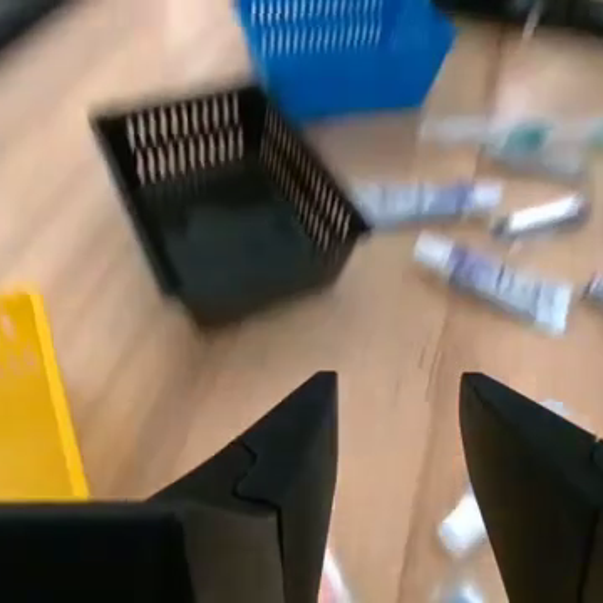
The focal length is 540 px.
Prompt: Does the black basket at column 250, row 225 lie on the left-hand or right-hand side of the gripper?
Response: left

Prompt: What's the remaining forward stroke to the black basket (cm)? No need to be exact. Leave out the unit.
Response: 25

